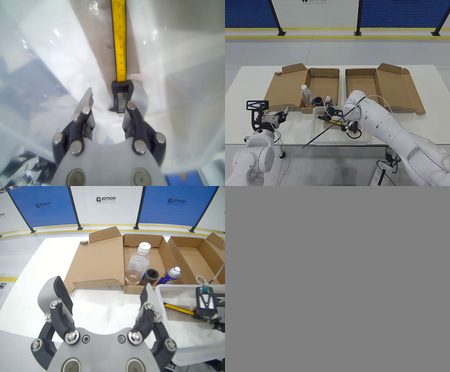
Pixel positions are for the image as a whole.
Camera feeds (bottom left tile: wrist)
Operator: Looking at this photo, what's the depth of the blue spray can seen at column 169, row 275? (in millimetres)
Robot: 278
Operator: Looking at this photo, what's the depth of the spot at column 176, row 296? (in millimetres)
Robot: 317
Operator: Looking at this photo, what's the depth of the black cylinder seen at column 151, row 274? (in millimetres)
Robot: 322
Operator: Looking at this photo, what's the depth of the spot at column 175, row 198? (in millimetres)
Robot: 1525
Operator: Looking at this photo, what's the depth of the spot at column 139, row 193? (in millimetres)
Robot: 1544
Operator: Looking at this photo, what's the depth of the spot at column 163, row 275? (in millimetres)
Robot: 308
